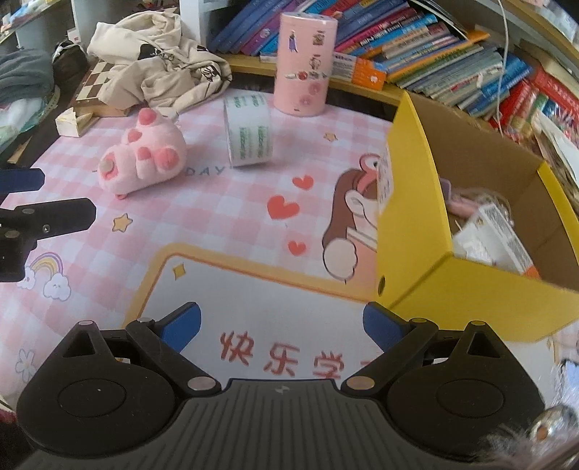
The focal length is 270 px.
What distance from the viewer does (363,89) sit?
400 mm

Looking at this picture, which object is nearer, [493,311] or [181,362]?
[181,362]

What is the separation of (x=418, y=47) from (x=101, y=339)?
1.894ft

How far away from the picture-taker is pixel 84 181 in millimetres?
295

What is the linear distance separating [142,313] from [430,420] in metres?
0.23

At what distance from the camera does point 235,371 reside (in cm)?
19.0

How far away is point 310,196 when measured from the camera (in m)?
0.30

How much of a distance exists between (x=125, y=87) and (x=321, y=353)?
45.9 cm

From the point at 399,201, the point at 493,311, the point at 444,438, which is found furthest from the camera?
the point at 399,201

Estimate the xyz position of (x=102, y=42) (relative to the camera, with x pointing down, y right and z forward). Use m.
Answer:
(-0.335, -0.300, 0.284)

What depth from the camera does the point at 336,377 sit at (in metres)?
0.19

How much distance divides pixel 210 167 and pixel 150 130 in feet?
0.29

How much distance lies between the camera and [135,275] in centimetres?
22.9

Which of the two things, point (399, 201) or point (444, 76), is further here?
point (444, 76)

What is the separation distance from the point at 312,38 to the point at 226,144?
0.19 meters

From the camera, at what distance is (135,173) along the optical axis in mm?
248

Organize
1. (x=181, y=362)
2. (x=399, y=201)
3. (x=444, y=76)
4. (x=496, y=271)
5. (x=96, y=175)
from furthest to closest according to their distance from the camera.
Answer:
(x=444, y=76) → (x=96, y=175) → (x=399, y=201) → (x=496, y=271) → (x=181, y=362)

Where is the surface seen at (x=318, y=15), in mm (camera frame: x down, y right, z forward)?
(-328, 56, 288)

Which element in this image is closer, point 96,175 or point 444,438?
point 444,438

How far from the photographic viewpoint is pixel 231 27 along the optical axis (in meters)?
0.41

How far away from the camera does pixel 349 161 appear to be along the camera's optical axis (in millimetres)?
338

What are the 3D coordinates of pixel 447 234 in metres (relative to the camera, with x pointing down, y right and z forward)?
(-0.004, 0.092, 0.128)

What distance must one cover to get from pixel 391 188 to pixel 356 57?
12.83 inches
